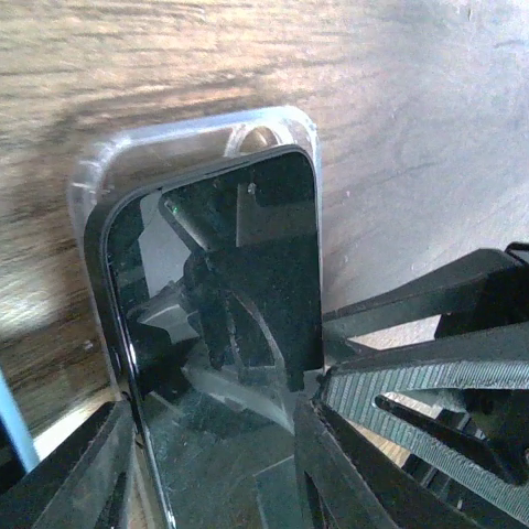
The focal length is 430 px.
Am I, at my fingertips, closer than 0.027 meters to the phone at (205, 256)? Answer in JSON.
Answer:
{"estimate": false}
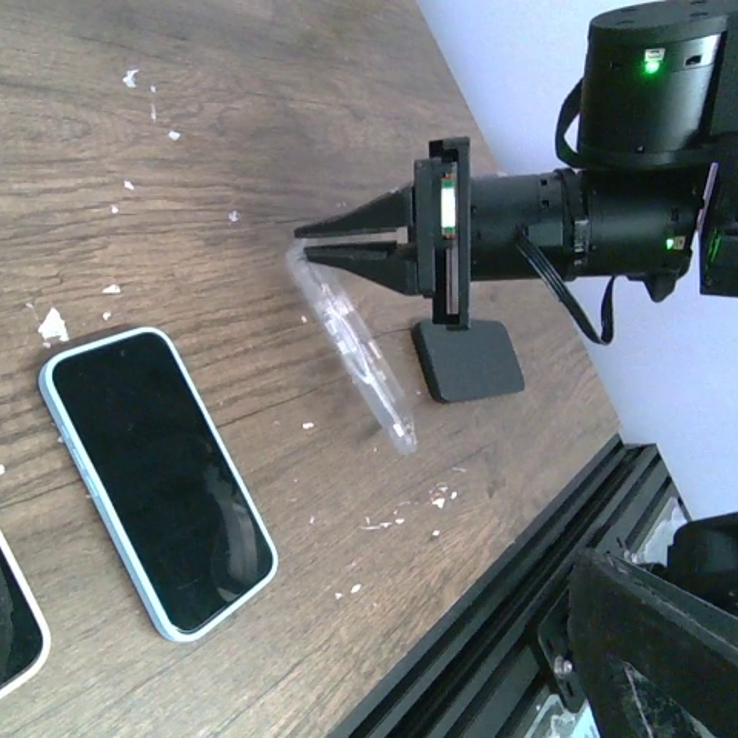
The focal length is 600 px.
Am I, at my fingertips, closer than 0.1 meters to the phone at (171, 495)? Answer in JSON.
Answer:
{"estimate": false}
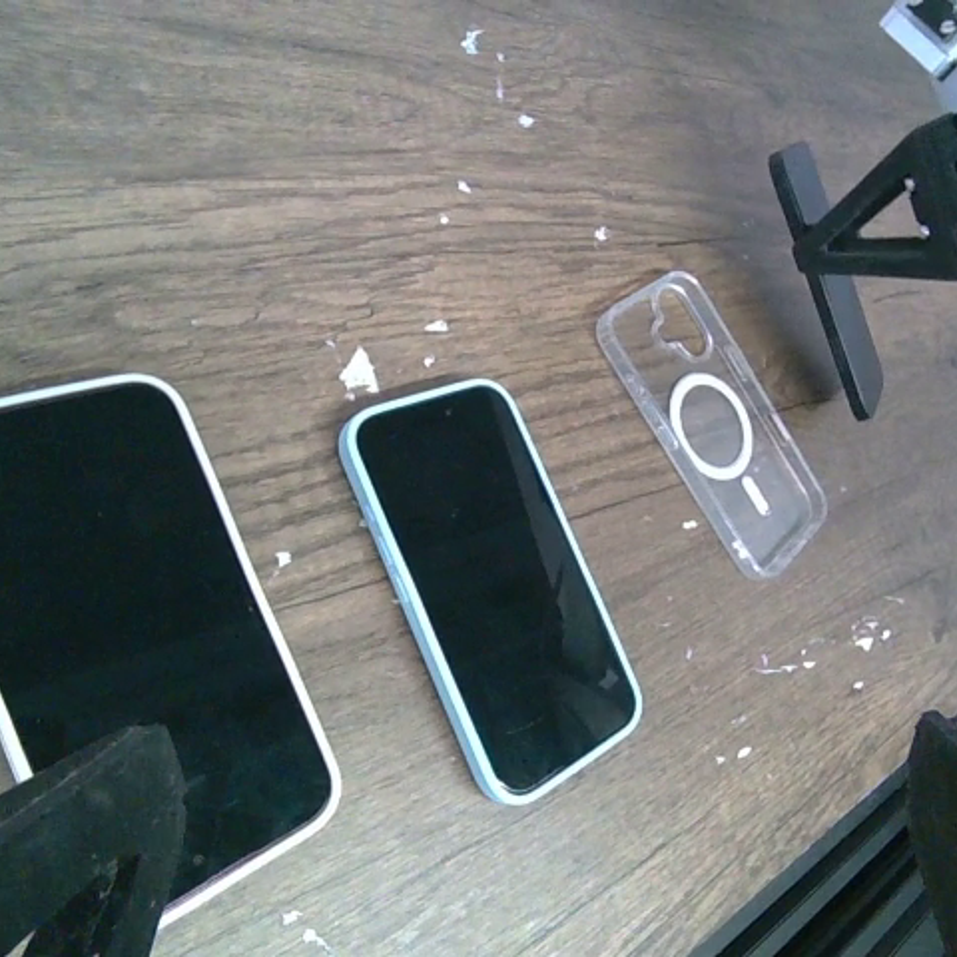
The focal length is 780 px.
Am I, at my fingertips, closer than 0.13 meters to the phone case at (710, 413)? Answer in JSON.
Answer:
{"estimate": false}
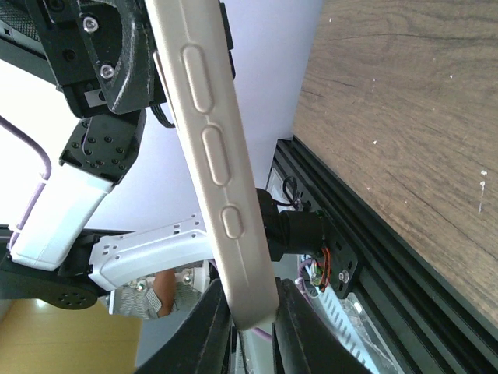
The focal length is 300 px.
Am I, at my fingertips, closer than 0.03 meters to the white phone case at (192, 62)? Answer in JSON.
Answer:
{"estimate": false}
